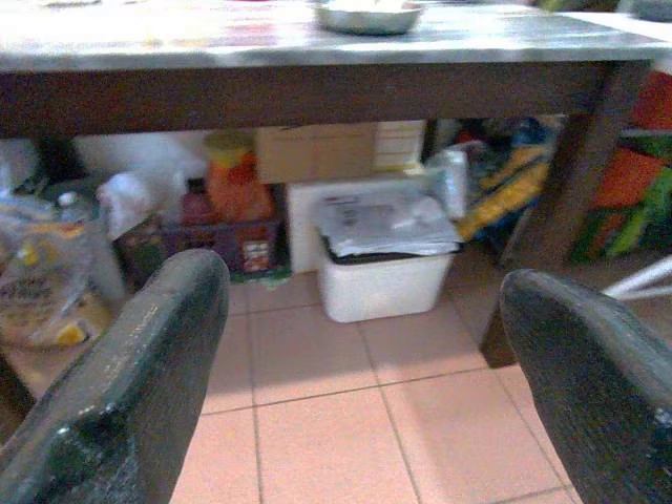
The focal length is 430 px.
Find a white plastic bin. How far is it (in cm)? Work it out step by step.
Pixel: (404, 286)
Opposite edges: (320, 283), (439, 291)
Size in pixels = sqrt((439 - 320)^2 + (291 - 283)^2) = 119 px
Physical size: about 30.5 cm
Distance from the camera = focal length * physical size / size in pixels = 430 * 30.5 / 119 = 110.2 cm
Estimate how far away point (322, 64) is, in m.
0.458
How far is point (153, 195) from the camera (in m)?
1.062
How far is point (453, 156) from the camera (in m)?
1.126
